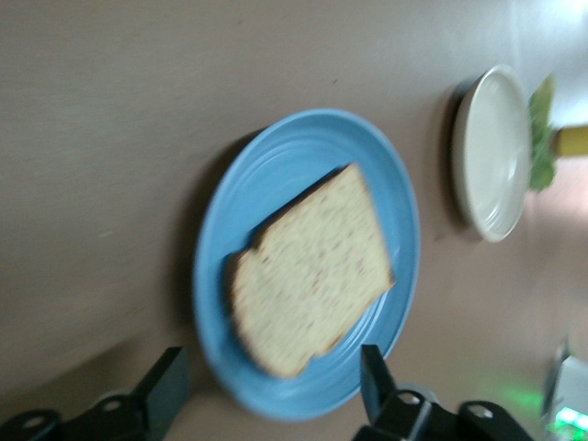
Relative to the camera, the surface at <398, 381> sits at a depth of 348 millimeters.
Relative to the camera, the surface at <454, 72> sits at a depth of 389 millimeters.
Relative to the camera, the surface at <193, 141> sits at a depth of 196 millimeters.
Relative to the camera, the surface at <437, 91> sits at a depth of 367 millimeters.
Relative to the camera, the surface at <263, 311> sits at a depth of 209 millimeters.
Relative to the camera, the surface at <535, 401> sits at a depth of 673 millimeters.
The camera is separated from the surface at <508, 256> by 533 millimeters.
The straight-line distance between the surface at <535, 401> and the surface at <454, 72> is 643 millimeters.
